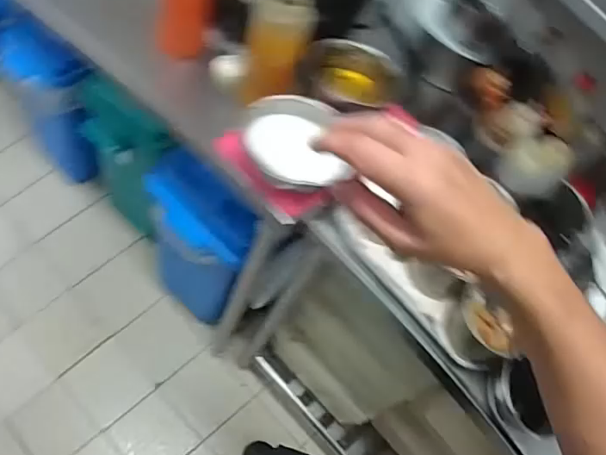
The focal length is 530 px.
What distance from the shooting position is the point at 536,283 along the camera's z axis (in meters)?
0.347

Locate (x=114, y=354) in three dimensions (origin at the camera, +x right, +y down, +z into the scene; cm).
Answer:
(-59.1, 39.5, 155.7)

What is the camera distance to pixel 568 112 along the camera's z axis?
99.4 centimetres

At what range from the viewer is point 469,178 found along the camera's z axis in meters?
0.360

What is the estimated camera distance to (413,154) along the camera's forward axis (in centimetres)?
35.4

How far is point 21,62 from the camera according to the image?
1348 mm

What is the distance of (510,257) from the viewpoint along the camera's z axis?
35.3 cm

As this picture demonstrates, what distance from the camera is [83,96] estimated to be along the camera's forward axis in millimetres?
1321

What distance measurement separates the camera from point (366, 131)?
37.1cm

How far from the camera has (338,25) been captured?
1051 millimetres
